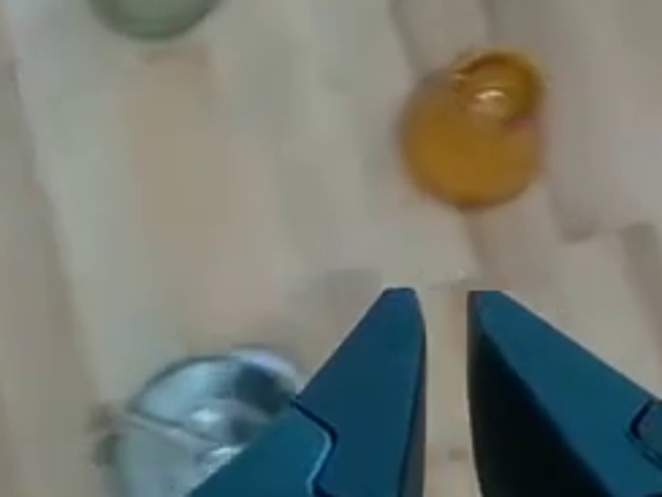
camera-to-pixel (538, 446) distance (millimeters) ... 77
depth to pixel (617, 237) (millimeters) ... 405
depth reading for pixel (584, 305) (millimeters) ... 403
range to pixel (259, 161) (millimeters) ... 415
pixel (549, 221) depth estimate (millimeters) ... 407
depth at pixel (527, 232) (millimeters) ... 407
